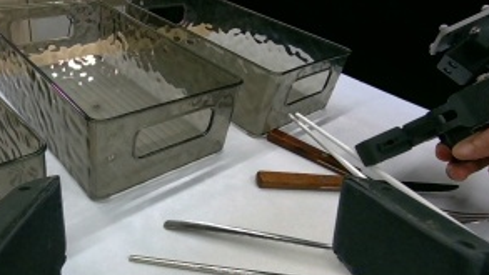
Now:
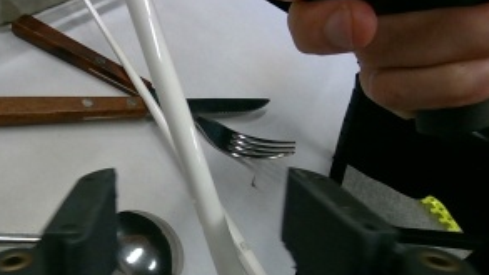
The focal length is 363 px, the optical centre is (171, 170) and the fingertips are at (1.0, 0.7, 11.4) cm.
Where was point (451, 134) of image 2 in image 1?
out of view
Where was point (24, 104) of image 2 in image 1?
[287, 176]
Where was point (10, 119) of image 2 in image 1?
[280, 184]
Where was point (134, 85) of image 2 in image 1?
[348, 170]
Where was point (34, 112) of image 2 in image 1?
[293, 181]
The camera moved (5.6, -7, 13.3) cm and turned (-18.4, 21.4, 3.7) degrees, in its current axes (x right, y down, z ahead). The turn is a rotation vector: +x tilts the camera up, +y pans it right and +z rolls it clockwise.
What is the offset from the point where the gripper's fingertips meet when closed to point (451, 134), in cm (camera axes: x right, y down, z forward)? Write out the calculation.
Match in image 1: out of view, so can't triangulate
Depth ≈ 13.0 cm
Right of the camera = (x - centre x) × depth / focal length = (451 - 171) × 13.0 / 363 = 10.0 cm
Down from the camera = (y - centre y) × depth / focal length = (134 - 170) × 13.0 / 363 = -1.3 cm
From the fingertips = (right, down, depth) - fingertips = (10.0, -1.3, 13.0) - (1.0, 0.7, 11.4) = (9.0, -2.0, 1.6) cm
Would closing now pinch that exact spot? no
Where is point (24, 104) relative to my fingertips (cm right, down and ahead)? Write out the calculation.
Match in image 1: (287, 176)
Lens distortion: small
Corrected for the turn = (287, 176) rotated by (18.4, -21.4, -3.7) degrees = (145, 54)
Disparity in x = 145 - 24 = 121 px
Pixels from centre = 145 - 171 = -26 px
Depth = (focal length × move right - pixels from centre × move ahead) / disparity = (363 × 5.6 - (-26) × 13.3) / 121 = (2032.8 - (-345.8)) / 121 = 2378.6 / 121 = 19.7 cm
Right of the camera = (x - centre x) × depth / focal length = (24 - 171) × 19.7 / 363 = -8.0 cm
Down from the camera = (y - centre y) × depth / focal length = (104 - 170) × 19.7 / 363 = -3.6 cm
From the fingertips = (right, down, depth) - fingertips = (-8.0, -3.6, 19.7) - (1.0, 0.7, 11.4) = (-9.0, -4.3, 8.3) cm
Would closing now pinch that exact spot? no
